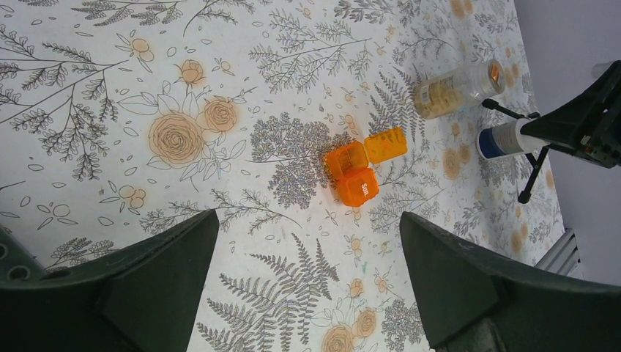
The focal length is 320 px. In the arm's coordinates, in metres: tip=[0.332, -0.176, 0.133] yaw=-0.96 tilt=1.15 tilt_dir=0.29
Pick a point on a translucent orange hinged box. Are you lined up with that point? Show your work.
Translucent orange hinged box: pixel (384, 146)
Going straight down, the gripper lands at: (219, 225)
Gap right in the image ≈ 0.148 m
Gap up in the image ≈ 0.079 m
Image right, in the arm's axes = (cos(yaw), sin(yaw)) = (cos(-0.96), sin(-0.96)) = (0.574, -0.819)
Image up, in the arm's axes = (-sin(yaw), cos(yaw)) = (0.819, 0.574)
Move = gap right * image right + gap up * image up = 0.148 * (0.574, -0.819) + 0.079 * (0.819, 0.574) = (0.150, -0.076) m
New position = tip + move = (0.332, -0.176) + (0.150, -0.076) = (0.482, -0.252) m
Distance to move = sqrt(0.150^2 + (-0.076)^2) = 0.168 m
Lined up (within 0.02 m)? 0.168 >= 0.02, so no
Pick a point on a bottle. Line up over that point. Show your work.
Bottle: pixel (453, 92)
Going straight down, the gripper lands at: (219, 225)
Gap right in the image ≈ 0.249 m
Gap up in the image ≈ 0.157 m
Image right, in the arm's axes = (cos(yaw), sin(yaw)) = (cos(-0.96), sin(-0.96)) = (0.574, -0.819)
Image up, in the arm's axes = (-sin(yaw), cos(yaw)) = (0.819, 0.574)
Move = gap right * image right + gap up * image up = 0.249 * (0.574, -0.819) + 0.157 * (0.819, 0.574) = (0.272, -0.114) m
New position = tip + move = (0.332, -0.176) + (0.272, -0.114) = (0.604, -0.290) m
Distance to move = sqrt(0.272^2 + (-0.114)^2) = 0.295 m
Already lined up (within 0.02 m)? 0.295 >= 0.02, so no
